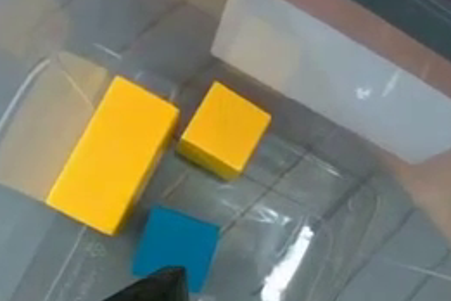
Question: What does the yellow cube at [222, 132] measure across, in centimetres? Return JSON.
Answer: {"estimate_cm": 3.0}

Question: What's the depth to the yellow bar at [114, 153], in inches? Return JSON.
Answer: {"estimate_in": 9.2}

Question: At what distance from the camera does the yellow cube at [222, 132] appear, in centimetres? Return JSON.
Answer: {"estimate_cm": 24.8}

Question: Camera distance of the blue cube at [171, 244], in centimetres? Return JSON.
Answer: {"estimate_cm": 25.4}

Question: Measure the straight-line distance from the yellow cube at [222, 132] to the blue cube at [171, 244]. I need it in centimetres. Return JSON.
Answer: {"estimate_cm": 5.6}

